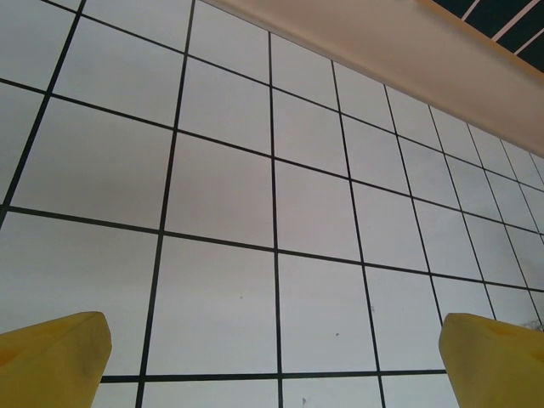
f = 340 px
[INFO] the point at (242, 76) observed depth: 37.5 cm.
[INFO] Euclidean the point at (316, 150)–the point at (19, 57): 28.2 cm.
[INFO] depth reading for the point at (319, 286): 30.4 cm.
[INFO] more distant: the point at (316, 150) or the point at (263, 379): The point at (316, 150).
